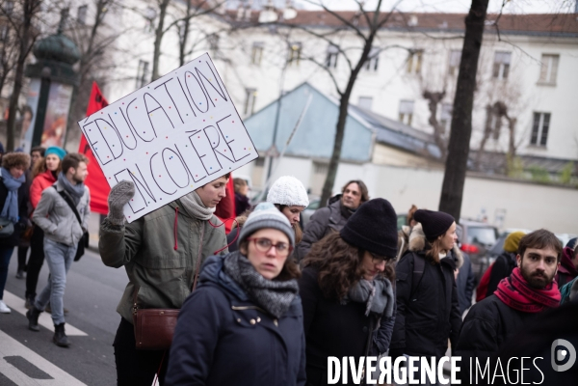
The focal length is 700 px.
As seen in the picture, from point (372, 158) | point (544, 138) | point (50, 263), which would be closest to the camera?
point (50, 263)

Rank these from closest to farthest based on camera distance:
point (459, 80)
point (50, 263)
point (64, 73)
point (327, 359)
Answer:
point (327, 359), point (50, 263), point (459, 80), point (64, 73)

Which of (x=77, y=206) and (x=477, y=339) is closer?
(x=477, y=339)

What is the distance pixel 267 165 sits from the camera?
136ft

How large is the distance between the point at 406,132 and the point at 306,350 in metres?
41.9

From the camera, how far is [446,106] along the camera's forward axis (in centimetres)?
4553

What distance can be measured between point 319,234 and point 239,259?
399cm

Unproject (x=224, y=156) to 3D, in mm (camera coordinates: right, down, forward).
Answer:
(-370, -209, 4027)

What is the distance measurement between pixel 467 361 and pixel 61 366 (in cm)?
405

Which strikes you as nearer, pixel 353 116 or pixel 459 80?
pixel 459 80

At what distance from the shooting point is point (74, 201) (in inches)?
291

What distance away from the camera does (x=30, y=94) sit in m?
18.0

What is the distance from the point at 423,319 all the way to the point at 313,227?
1923 mm

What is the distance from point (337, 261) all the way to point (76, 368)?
373cm

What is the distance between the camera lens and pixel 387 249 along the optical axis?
3551mm

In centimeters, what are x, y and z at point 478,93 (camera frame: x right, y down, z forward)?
(1151, -606, 4234)

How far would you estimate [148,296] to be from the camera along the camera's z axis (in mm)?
3734

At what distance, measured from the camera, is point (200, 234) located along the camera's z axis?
397cm

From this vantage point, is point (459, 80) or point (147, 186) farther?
point (459, 80)

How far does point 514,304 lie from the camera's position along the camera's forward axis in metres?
3.80

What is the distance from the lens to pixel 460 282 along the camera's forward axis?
7602 mm

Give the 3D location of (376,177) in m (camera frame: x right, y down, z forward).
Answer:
(4.73, -0.86, 37.81)

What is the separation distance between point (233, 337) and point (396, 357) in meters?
2.68
